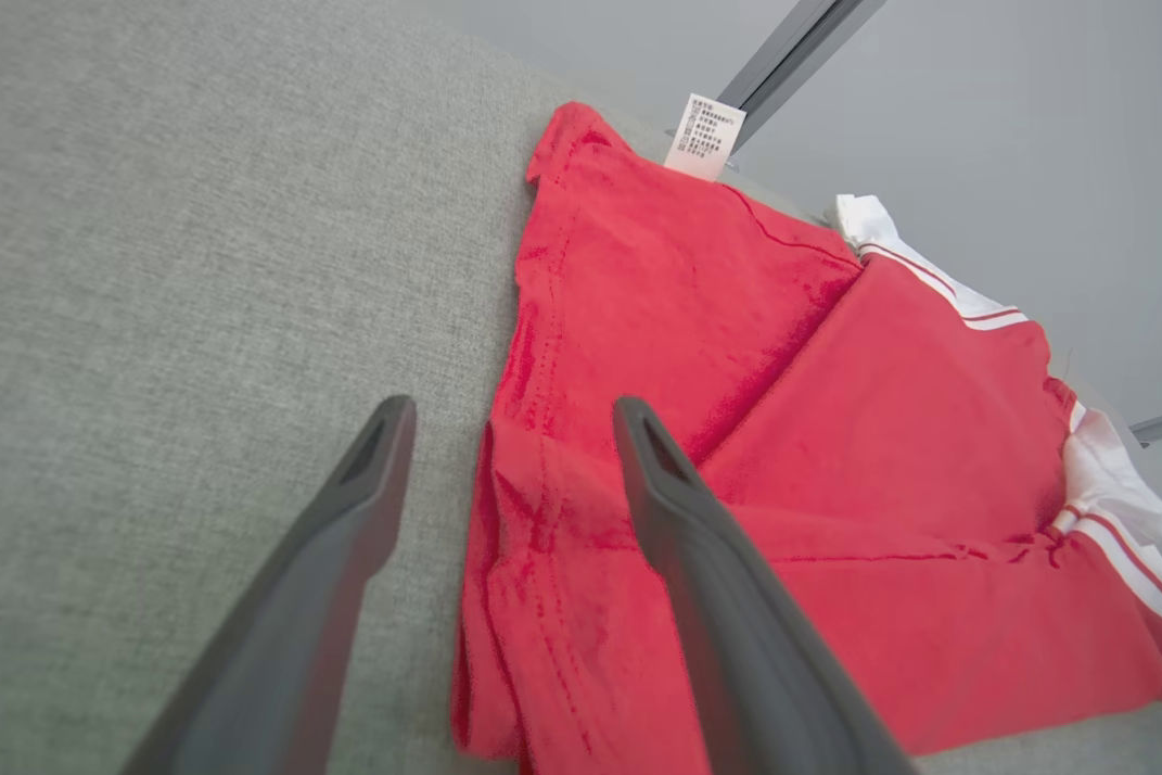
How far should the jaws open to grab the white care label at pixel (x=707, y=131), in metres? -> 0.026 metres
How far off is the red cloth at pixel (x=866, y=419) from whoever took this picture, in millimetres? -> 225 millimetres
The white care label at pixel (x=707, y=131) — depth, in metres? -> 0.228 metres
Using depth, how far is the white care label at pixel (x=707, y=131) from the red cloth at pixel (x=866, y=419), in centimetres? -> 14.1 centimetres
